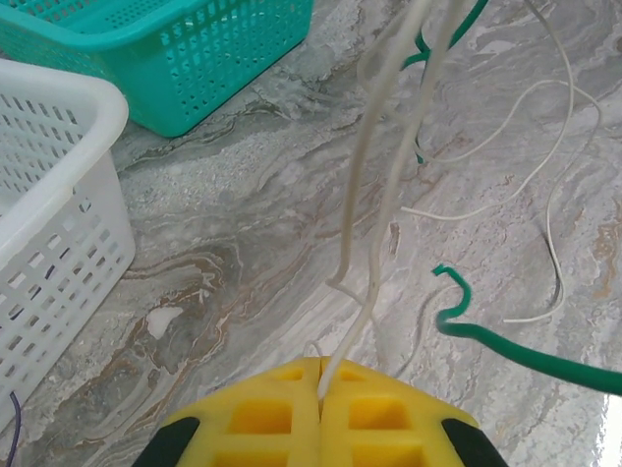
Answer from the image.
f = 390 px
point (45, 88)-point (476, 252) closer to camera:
point (45, 88)
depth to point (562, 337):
19.3 centimetres
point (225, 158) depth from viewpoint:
30.2 centimetres
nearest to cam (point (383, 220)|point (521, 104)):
point (383, 220)
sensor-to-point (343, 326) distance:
21.1 centimetres
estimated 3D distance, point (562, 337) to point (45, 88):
29.1 centimetres
